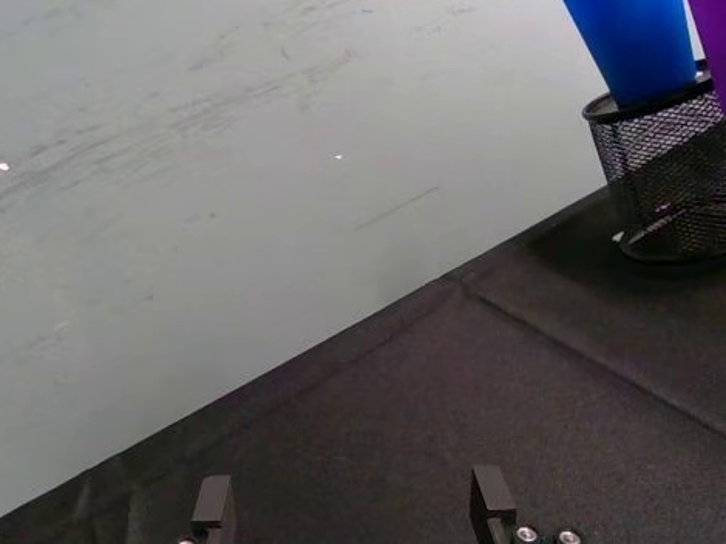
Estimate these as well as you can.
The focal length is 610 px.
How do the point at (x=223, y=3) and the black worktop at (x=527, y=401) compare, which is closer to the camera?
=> The black worktop at (x=527, y=401)
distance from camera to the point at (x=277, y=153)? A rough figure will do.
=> Roughly 670mm
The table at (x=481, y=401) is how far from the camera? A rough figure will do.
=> Roughly 346mm
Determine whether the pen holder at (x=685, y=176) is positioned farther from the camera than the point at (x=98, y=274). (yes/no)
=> No
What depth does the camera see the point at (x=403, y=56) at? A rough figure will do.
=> Roughly 684mm
